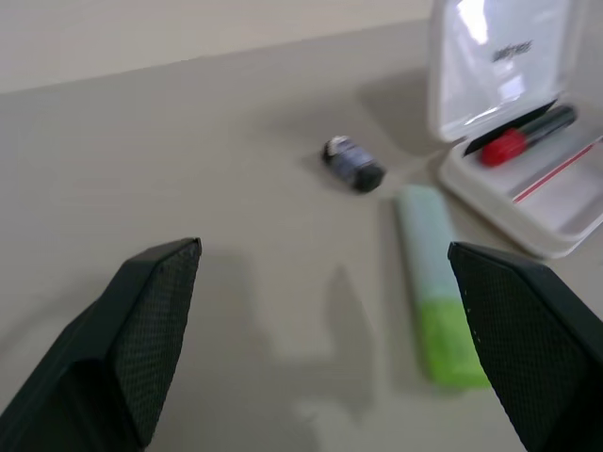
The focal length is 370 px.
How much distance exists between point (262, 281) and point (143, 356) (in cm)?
9.4

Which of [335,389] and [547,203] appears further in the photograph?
[547,203]

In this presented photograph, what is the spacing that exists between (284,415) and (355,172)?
0.128 metres

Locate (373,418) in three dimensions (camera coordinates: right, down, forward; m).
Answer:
(0.026, 0.068, 0.131)

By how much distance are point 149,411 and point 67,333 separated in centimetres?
2.1

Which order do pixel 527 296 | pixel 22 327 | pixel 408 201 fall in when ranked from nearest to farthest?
pixel 527 296 → pixel 22 327 → pixel 408 201

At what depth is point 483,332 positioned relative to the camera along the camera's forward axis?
84 mm

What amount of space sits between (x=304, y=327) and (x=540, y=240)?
5.19 inches

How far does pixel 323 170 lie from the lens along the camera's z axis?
8.51 inches

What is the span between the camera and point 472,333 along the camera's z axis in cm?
9.0

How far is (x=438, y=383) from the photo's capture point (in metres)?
0.141

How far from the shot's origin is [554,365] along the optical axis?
0.063 meters

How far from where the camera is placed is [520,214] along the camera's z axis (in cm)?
19.5

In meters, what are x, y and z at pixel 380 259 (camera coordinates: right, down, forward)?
(0.038, 0.015, 0.179)

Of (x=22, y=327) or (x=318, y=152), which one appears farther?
(x=318, y=152)

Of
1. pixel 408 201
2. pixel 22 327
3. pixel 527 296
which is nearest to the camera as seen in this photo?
pixel 527 296

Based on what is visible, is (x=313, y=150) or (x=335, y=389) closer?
(x=335, y=389)

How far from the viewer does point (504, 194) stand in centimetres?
20.1

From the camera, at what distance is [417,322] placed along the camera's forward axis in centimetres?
16.0

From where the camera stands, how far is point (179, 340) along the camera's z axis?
8.7 centimetres

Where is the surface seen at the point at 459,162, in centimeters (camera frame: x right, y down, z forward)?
(9.3, -3.8, 21.7)

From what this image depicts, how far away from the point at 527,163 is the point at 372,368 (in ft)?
0.586

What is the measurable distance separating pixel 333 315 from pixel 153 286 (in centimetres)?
9.9
